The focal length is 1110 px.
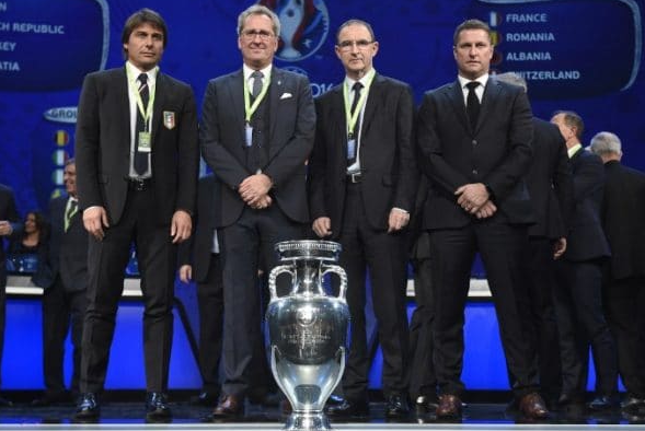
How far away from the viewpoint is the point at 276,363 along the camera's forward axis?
11.9ft

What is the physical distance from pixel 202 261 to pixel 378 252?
6.55 ft

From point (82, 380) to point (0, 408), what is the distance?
208 centimetres

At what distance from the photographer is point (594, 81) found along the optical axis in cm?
796

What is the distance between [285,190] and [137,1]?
12.8ft

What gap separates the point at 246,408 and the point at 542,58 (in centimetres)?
357

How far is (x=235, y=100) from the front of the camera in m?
4.74

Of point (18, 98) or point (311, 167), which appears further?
point (18, 98)

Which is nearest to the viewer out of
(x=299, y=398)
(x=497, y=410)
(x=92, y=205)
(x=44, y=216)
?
(x=299, y=398)

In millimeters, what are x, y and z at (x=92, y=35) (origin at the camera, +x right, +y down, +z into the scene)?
(-1681, -1316, 8120)

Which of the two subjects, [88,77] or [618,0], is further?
[618,0]

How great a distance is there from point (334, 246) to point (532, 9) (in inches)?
191

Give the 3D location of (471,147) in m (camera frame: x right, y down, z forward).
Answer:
(0.64, -0.29, 4.78)

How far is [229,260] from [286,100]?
2.40 ft

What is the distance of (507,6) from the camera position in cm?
801

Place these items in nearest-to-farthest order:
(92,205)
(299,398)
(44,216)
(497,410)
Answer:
(299,398) < (92,205) < (497,410) < (44,216)

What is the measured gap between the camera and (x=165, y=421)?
4415mm

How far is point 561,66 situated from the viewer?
7.98 meters

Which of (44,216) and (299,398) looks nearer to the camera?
(299,398)

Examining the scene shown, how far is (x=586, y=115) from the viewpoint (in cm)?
796

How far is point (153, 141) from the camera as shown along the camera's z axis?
4604mm

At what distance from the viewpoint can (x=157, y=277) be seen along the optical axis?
458cm

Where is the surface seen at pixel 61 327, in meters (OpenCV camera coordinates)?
(-1.70, 0.73, 7.23)
